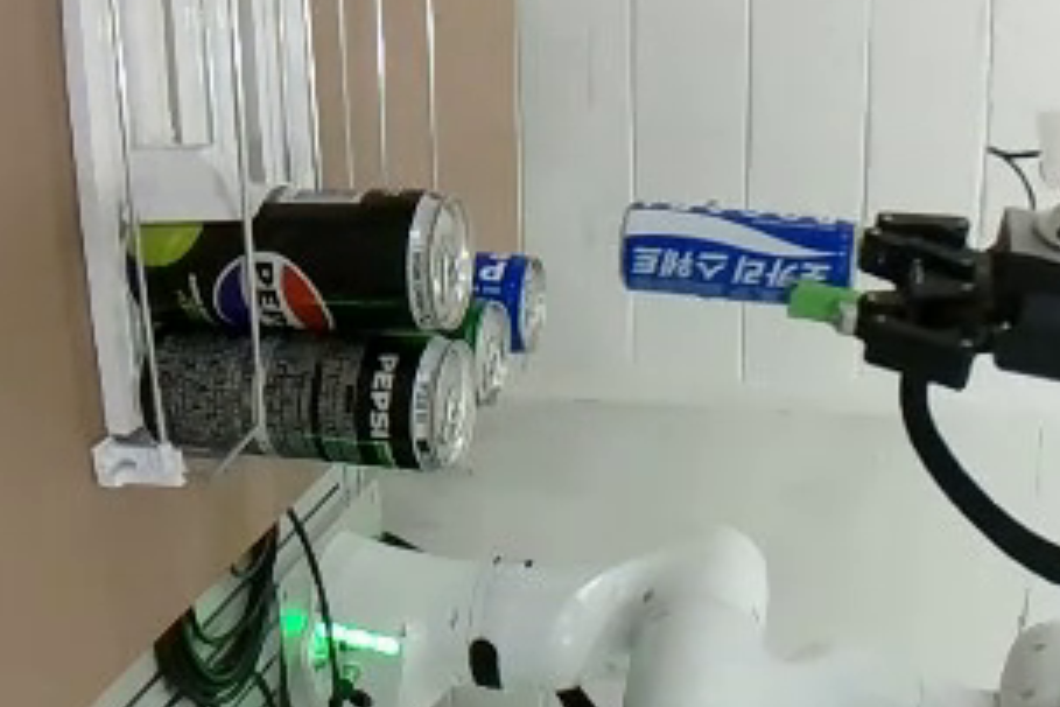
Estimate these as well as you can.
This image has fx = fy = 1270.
- the blue can at (680, 246) width, estimated (inches): 2.0
- the blue can at (680, 246) len (inches): 5.1
- depth to the blue can at (680, 246) (inches): 27.4
